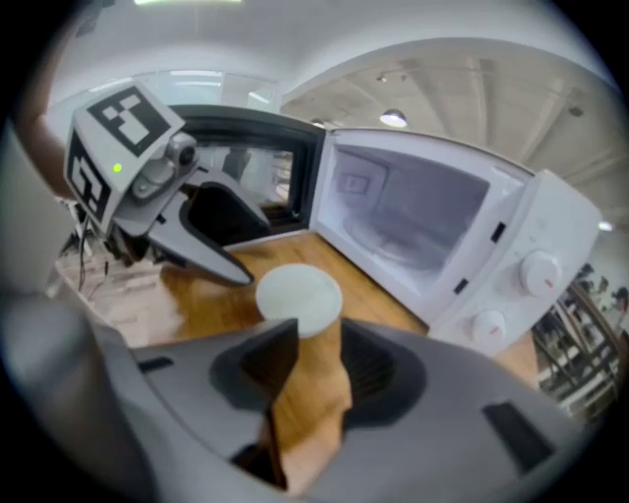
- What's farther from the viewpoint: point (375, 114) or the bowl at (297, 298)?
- point (375, 114)
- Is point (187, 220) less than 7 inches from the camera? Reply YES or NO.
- YES
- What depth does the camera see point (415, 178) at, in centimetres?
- 37.5 centimetres
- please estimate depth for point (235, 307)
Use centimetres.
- 18.1 centimetres
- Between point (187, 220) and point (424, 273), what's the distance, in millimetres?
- 344 millimetres
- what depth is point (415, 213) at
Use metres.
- 0.407 metres
